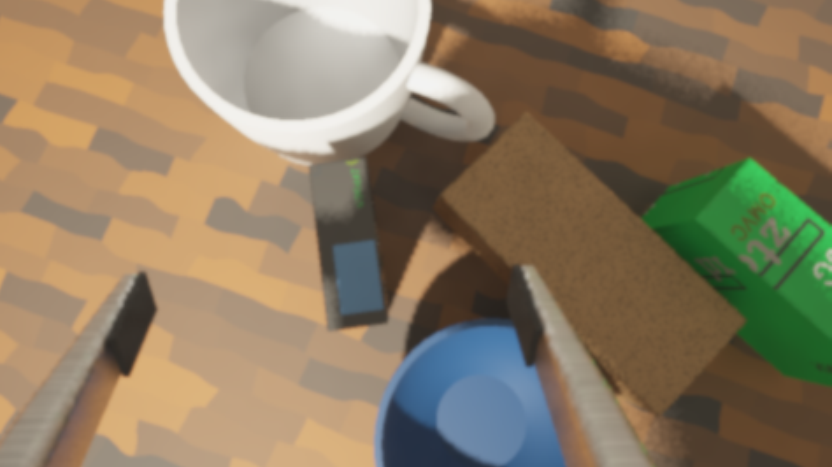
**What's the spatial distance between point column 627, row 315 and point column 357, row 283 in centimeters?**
10 cm

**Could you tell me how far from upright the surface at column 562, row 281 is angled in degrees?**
90 degrees

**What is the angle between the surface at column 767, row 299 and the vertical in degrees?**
0 degrees

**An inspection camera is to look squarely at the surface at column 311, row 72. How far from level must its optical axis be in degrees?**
90 degrees

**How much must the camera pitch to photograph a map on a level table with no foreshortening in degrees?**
6 degrees

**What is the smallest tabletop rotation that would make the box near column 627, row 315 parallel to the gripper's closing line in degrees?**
47 degrees

